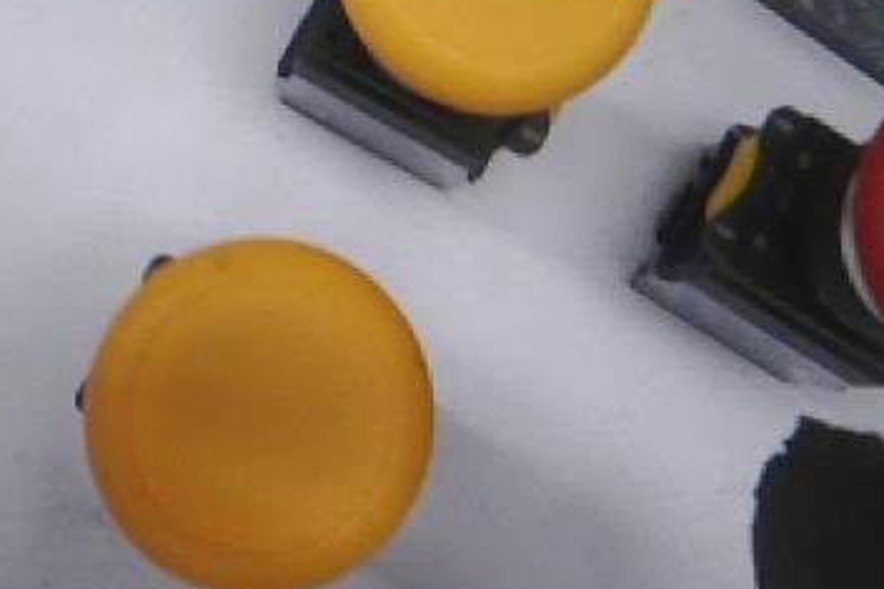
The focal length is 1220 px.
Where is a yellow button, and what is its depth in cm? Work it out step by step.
Position in the image: (259, 399)
Endpoints: (86, 418), (431, 418)
Apparent size = 431 - 86 = 345 px
Real size ≈ 3.7 cm
Depth = focal length · real size / apparent size = 1220 · 3.7 / 345 = 13.1 cm
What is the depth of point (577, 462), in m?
0.21
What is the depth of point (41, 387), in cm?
20.2
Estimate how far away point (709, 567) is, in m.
0.21
